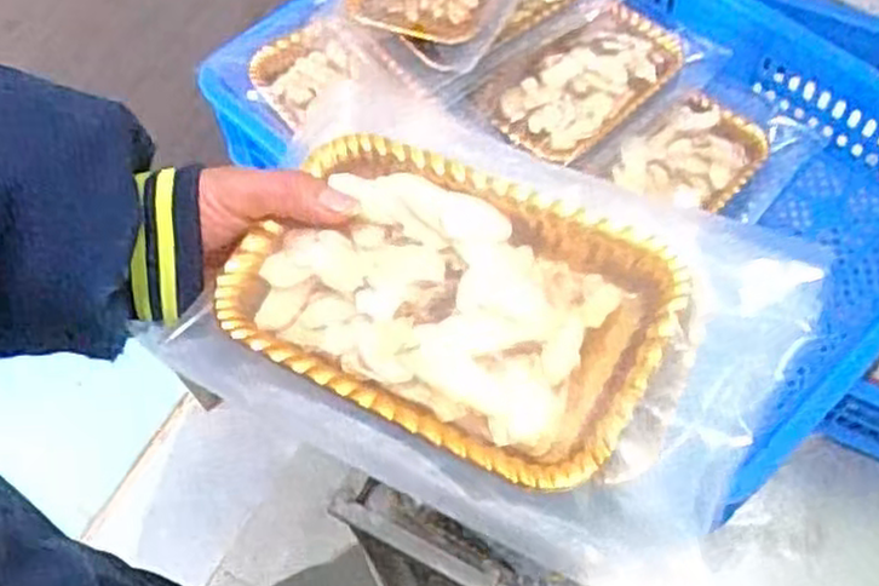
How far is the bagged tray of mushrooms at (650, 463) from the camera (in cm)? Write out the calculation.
Edges: (200, 301), (692, 549)
Actual span ≈ 23.3 cm
Span in the image = √((692 - 200)² + (549 - 301)²) = 551 px
Focal length ≈ 870 px
Depth = focal length × actual span / span in the image = 870 × 23.3 / 551 = 36.8 cm
